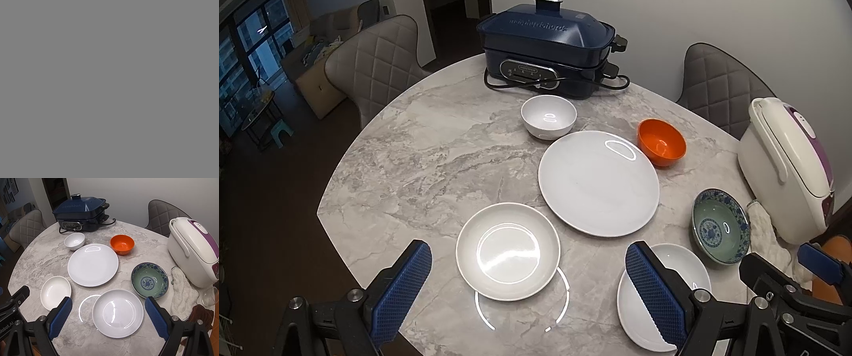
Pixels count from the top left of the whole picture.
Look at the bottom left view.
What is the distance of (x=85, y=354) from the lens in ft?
0.79

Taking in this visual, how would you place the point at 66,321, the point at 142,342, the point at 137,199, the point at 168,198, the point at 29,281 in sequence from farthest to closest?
the point at 137,199
the point at 168,198
the point at 29,281
the point at 66,321
the point at 142,342

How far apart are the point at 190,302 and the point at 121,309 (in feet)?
0.99

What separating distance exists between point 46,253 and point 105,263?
1.188 feet

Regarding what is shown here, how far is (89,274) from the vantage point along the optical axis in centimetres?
41.3

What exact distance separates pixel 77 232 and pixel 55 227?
23.8 centimetres

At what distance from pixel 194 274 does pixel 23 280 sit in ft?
2.74

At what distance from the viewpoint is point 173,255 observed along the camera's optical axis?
39.7 cm

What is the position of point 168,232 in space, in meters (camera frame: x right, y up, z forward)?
(0.494, 0.293, 0.691)

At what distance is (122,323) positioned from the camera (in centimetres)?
30.2

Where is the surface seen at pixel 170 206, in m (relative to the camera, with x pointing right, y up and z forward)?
(0.501, 0.502, 0.594)

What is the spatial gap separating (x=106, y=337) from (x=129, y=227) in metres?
0.60

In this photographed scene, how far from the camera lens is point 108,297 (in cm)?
35.8

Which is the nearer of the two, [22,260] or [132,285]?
[132,285]

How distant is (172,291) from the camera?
0.35 m

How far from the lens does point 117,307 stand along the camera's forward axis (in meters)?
0.34

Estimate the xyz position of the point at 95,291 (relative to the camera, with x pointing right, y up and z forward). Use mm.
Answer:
(-53, -94, 374)

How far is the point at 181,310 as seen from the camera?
28.1 centimetres

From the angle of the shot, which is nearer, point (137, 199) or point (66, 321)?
point (66, 321)

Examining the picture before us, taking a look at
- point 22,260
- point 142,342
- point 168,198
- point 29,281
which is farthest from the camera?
point 168,198

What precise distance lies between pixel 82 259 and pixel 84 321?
0.27 m

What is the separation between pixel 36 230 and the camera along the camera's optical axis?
2.891 ft

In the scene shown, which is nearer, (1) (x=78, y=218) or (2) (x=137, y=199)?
(1) (x=78, y=218)
